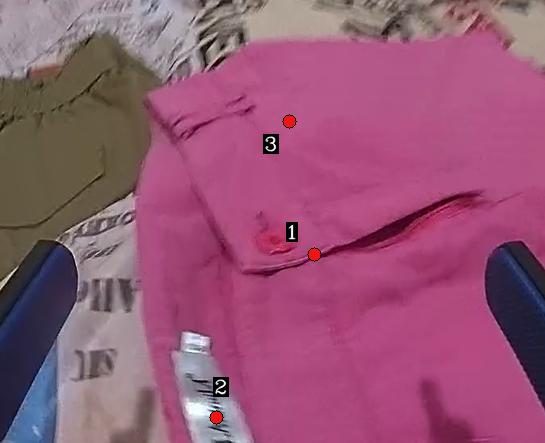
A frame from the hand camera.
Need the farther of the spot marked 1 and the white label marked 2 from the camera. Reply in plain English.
That's the spot marked 1.
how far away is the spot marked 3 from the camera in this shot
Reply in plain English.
27.6 centimeters from the camera.
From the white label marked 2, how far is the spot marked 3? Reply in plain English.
About 16.7 centimeters.
